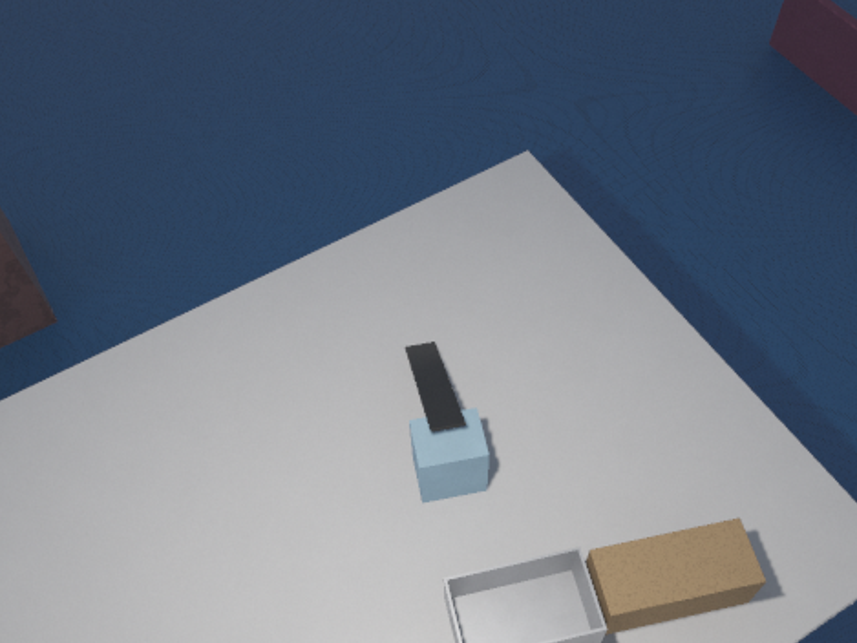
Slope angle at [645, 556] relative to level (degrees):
0
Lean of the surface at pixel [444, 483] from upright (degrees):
0
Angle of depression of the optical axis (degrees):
55
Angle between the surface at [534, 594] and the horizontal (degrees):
0
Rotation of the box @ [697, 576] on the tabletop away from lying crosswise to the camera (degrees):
12
